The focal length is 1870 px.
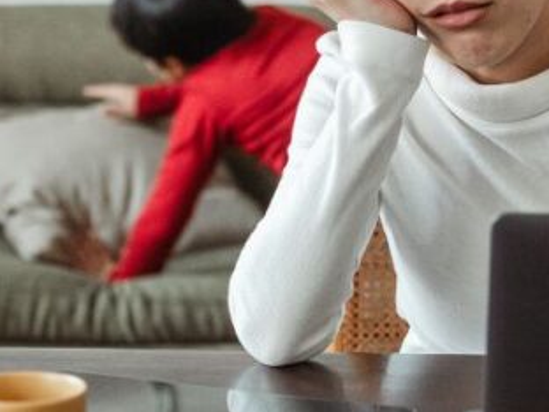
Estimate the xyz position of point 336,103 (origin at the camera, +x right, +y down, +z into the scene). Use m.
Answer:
(0.05, -0.08, 1.47)

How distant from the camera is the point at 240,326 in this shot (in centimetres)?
144

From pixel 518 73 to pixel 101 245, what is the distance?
159 centimetres

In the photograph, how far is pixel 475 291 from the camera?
1565 millimetres

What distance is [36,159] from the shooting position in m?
3.16

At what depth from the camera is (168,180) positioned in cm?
296

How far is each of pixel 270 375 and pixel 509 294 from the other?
1.32 feet

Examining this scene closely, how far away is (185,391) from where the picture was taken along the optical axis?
132 cm

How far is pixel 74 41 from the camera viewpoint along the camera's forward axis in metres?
3.45

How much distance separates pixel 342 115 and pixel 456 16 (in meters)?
0.14

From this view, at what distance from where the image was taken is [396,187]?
1.58 m

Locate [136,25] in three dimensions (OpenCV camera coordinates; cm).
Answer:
(-22, -29, 306)

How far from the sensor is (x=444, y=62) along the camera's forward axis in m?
1.58

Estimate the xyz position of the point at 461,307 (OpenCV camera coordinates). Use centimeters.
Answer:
(16, 8, 157)

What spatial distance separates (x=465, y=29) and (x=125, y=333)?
1520mm

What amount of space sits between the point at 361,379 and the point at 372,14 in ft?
1.01

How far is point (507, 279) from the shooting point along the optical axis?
1013 mm
